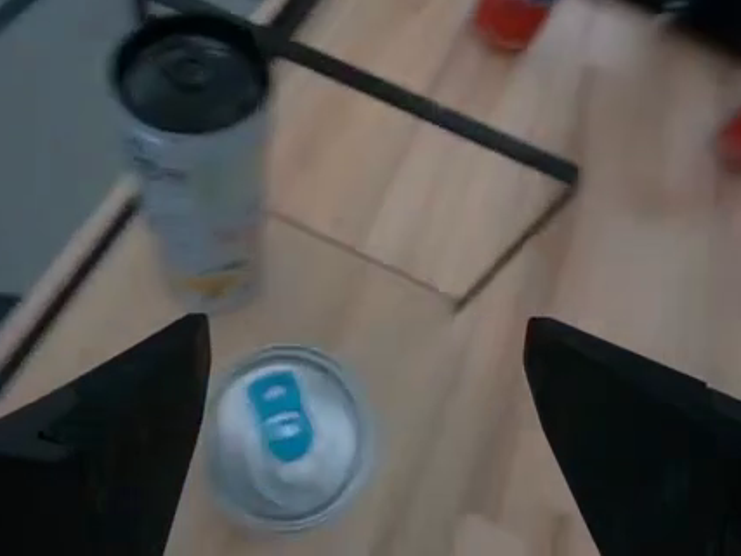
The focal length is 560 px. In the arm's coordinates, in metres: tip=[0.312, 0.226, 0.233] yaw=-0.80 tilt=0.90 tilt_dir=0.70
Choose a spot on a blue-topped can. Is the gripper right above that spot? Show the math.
Blue-topped can: at (278, 435)
Where the gripper would land: (348, 427)
Gap right in the picture ≈ -0.020 m
Gap up in the picture ≈ -0.003 m
Picture right, in the arm's axes = (cos(yaw), sin(yaw)) = (cos(-0.80), sin(-0.80)) = (0.697, -0.717)
Picture up, in the arm's axes = (-sin(yaw), cos(yaw)) = (0.717, 0.697)
Move = gap right · picture right + gap up · picture up = -0.020 · (0.697, -0.717) + (-0.003) · (0.717, 0.697) = (-0.016, 0.012) m
New position = tip + move = (0.312, 0.226) + (-0.016, 0.012) = (0.296, 0.238) m
Length of the move = √((-0.016)² + 0.012²) = 0.02000 m
Lined up (within 0.02 m)? 0.02000 ≥ 0.02, so no
